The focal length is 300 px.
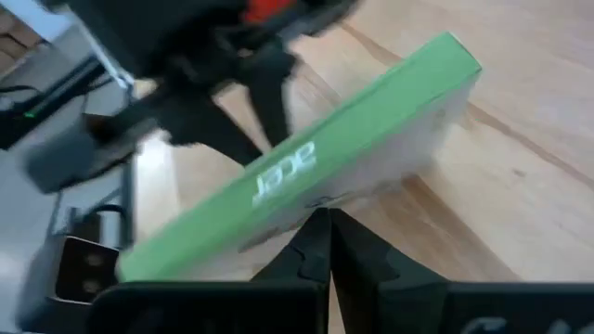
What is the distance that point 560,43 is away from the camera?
6.16 inches

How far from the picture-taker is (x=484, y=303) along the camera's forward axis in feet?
0.116

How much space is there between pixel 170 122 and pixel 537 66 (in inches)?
7.36

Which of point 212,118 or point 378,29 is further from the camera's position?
point 378,29

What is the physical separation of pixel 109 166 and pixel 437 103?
5.68 inches

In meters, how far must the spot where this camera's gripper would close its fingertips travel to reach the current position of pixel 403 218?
0.055

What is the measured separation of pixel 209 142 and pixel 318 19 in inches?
3.24

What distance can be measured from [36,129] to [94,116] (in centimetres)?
50.5

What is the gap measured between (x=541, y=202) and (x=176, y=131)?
161 millimetres

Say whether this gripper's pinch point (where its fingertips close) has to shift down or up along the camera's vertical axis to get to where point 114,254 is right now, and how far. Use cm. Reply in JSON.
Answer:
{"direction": "down", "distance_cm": 3.8}

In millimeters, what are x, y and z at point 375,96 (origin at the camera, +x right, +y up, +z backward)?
(24, 22, -91)

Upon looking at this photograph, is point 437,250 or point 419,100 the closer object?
point 419,100

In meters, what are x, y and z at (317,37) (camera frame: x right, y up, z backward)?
(0.018, 0.114, -0.260)

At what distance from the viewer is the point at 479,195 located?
0.135m

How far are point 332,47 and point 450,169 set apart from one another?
14.5cm

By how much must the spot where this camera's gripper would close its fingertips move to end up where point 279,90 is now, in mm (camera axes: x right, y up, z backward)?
(-19, 57, -37)

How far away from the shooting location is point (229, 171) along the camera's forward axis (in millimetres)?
220

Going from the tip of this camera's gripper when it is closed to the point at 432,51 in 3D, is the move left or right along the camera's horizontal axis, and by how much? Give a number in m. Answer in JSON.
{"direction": "right", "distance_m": 0.029}

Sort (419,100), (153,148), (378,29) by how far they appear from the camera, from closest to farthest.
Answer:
(419,100), (378,29), (153,148)

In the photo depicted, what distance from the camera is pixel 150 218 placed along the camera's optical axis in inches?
9.13

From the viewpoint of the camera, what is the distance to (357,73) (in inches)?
8.39

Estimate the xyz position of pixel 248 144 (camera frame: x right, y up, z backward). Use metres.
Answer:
(-0.025, 0.013, -0.152)

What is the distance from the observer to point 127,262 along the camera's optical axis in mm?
104

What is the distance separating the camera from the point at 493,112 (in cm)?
15.3

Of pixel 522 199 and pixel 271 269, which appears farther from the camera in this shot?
pixel 522 199

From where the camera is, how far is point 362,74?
0.211 metres

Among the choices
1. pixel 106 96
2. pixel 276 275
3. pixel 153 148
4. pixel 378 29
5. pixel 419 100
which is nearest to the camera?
pixel 276 275
